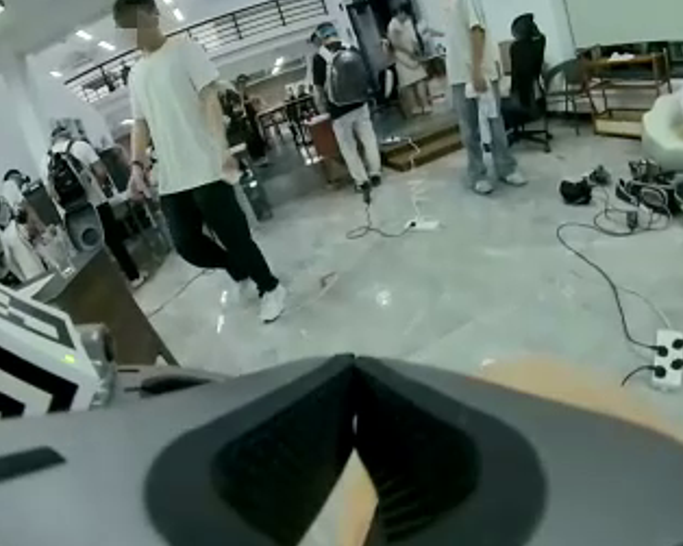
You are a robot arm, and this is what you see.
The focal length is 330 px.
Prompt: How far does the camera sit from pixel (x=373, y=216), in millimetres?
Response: Estimated at 2372 millimetres.

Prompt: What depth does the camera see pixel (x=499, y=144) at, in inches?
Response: Roughly 76.2 inches.

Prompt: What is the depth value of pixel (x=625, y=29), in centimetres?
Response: Approximately 176.2 centimetres.

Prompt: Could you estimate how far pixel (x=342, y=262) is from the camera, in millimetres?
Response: 1995 millimetres.

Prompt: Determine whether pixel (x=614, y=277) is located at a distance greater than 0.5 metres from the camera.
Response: Yes.

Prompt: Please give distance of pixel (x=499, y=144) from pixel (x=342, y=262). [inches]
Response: Around 51.4 inches.

